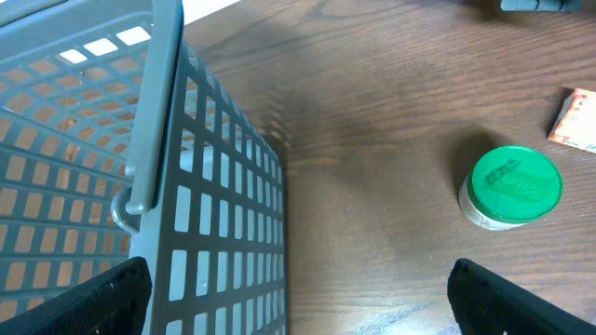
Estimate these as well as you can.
> The basket located at (108, 181): nearer than 20 centimetres to the end effector's fingertips?
(a) No
(b) Yes
a
> If the gripper were to line up with the green-lidded jar located at (512, 187), would it shift left or right?
(a) right
(b) left
a
> What's the remaining forward stroke to the green-lidded jar located at (512, 187)?
(a) 14.8 centimetres
(b) 7.9 centimetres
a
